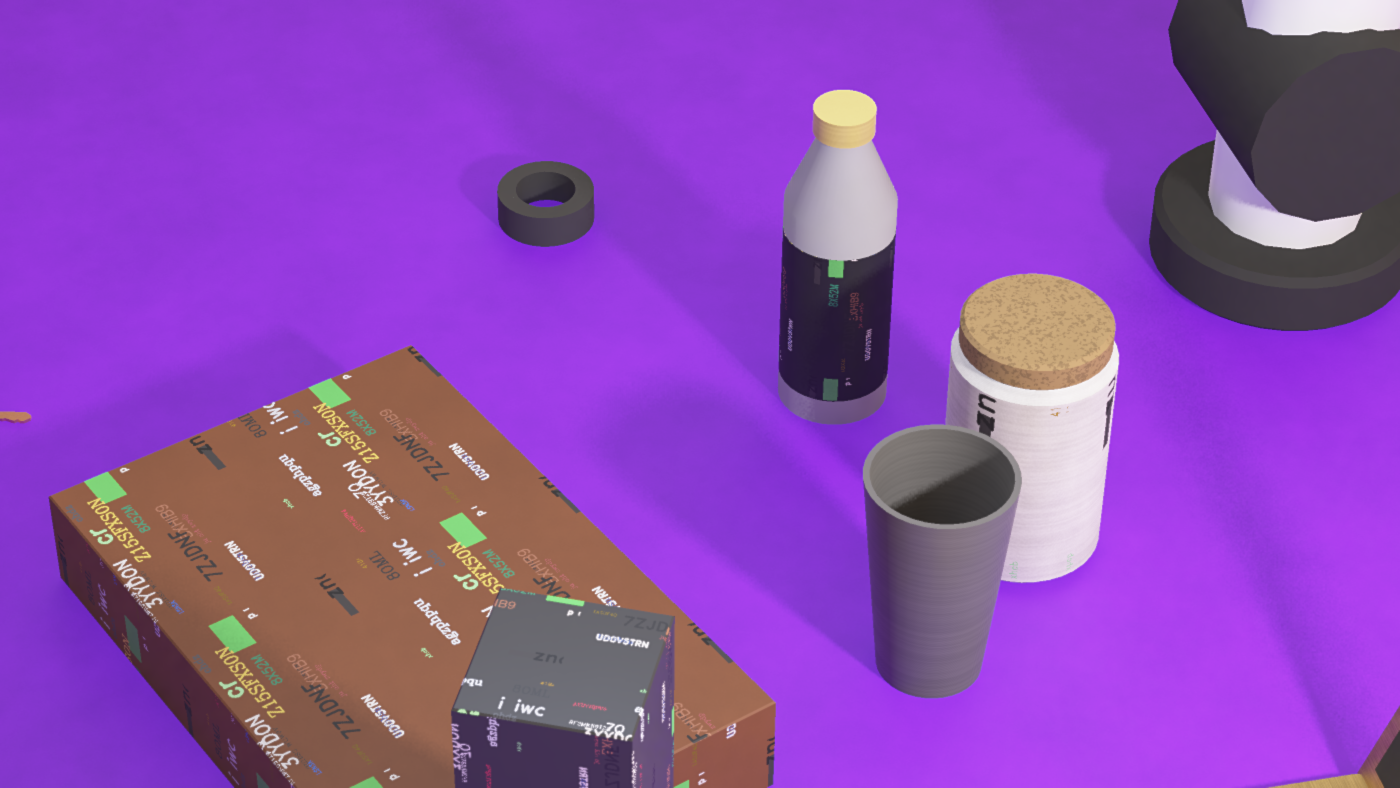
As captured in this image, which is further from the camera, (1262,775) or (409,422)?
(409,422)

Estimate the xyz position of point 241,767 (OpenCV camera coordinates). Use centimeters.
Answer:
(-20.0, 16.3, 148.1)

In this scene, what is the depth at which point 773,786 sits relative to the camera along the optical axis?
1.51 m

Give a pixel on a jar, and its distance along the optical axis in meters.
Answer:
(1041, 409), 1.533 meters

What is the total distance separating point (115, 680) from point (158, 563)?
0.06 meters

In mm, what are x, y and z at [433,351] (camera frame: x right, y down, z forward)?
(-137, -22, 1739)

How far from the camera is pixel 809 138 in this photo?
1888 mm

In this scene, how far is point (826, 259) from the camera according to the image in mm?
1633

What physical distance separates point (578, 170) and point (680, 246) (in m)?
0.07

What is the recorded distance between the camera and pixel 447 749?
4.752 feet

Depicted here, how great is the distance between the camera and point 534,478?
1.58 m

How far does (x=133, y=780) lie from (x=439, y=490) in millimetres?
195

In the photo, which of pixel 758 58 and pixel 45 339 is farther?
pixel 758 58

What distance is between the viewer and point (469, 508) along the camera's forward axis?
156.8 centimetres

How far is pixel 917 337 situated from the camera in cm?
175.2

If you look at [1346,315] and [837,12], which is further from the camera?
[837,12]

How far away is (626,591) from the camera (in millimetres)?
1525

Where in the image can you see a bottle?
[837,268]

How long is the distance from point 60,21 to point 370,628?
23.92 inches
